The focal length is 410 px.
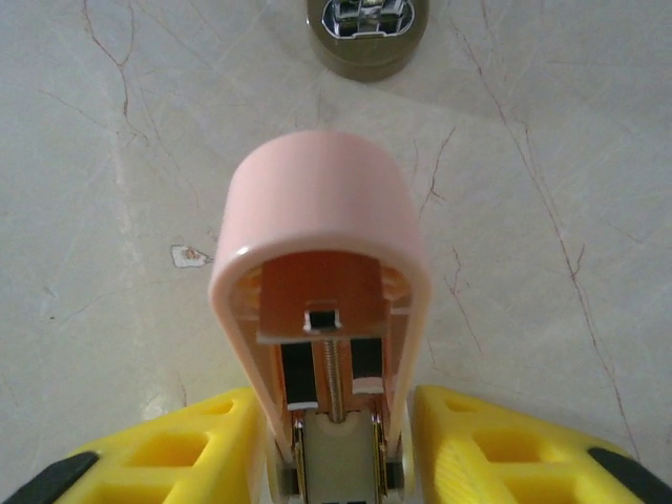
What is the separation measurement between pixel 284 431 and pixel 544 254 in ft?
0.23

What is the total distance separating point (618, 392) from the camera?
0.325ft

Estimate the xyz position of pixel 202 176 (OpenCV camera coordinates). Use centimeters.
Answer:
(-3.1, -1.8, 9.9)

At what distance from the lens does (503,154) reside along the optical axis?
9.8 cm

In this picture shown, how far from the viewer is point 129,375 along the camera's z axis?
0.10m

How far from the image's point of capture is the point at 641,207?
0.10 m

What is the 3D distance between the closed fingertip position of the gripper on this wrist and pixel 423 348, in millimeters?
25

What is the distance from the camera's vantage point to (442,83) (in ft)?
0.32

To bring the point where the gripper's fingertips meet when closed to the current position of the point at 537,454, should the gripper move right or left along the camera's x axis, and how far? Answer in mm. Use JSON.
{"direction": "right", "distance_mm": 32}

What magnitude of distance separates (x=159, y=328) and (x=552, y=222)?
98 mm

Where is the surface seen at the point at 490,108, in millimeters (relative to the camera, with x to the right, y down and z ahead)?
(38, -34, 97)

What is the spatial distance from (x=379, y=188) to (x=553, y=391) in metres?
0.08

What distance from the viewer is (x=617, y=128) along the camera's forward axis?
0.10m

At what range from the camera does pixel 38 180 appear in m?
0.10

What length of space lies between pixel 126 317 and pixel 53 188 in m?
0.04

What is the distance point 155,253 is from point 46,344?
0.04 metres

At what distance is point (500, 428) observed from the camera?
0.07 m

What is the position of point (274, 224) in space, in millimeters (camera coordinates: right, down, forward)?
(-6, -3, 41)

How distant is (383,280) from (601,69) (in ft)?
0.29

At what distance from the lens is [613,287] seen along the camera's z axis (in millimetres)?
98

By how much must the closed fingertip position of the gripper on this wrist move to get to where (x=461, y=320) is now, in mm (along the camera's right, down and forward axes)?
(30, -19, 6)
